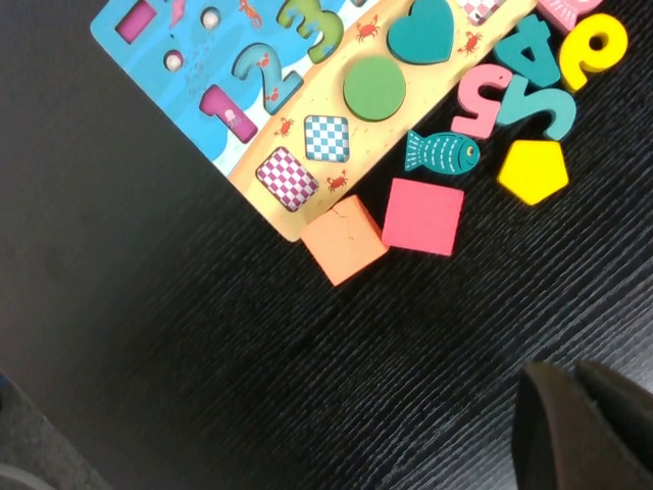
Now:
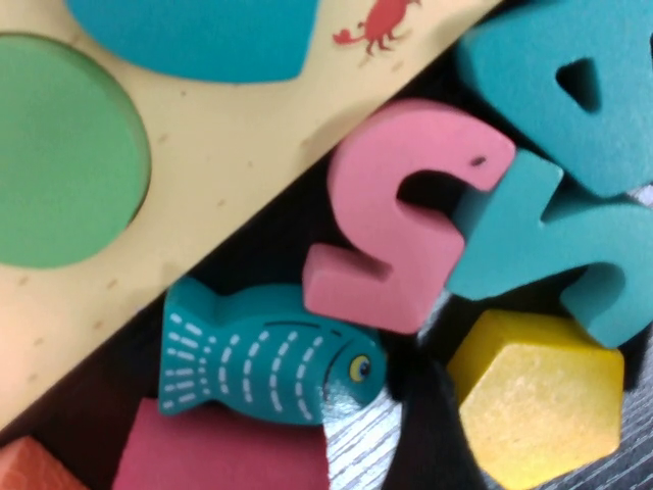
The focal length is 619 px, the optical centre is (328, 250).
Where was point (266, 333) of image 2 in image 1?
[439, 138]
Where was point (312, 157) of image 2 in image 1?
[452, 85]
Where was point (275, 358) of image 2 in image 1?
[442, 148]
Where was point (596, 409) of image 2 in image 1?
[555, 163]
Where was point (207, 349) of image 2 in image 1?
[420, 145]
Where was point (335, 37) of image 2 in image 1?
[457, 49]
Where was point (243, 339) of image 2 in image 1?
[432, 141]
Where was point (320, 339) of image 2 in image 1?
[456, 140]
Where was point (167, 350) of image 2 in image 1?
[408, 146]
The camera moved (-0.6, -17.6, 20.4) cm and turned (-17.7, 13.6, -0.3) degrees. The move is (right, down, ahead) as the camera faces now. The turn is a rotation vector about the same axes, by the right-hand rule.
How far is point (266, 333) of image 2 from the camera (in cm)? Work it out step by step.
In image 1: (439, 138)
Lens distortion: small
Without the rotation = (439, 138) rotated by (17.7, -13.6, 0.3) degrees = (295, -76)
Disparity in y = -76 - 333 = -409 px
Pixels from centre = -76 - 250 = -326 px
Depth = (focal length * move down - pixels from centre * move ahead) / disparity = (619 * (-17.6) - (-326) * 20.4) / (-409) = (-10894.4 - (-6650.4)) / (-409) = -4244 / (-409) = 10.4 cm
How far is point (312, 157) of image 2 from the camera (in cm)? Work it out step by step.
In image 1: (452, 85)
Lens distortion: small
Without the rotation = (452, 85) rotated by (17.7, -13.6, 0.3) degrees = (311, -140)
Disparity in y = -140 - 157 = -297 px
Pixels from centre = -140 - 250 = -390 px
Depth = (focal length * move down - pixels from centre * move ahead) / disparity = (619 * (-17.6) - (-390) * 20.4) / (-297) = (-10894.4 - (-7956)) / (-297) = -2938.4 / (-297) = 9.9 cm
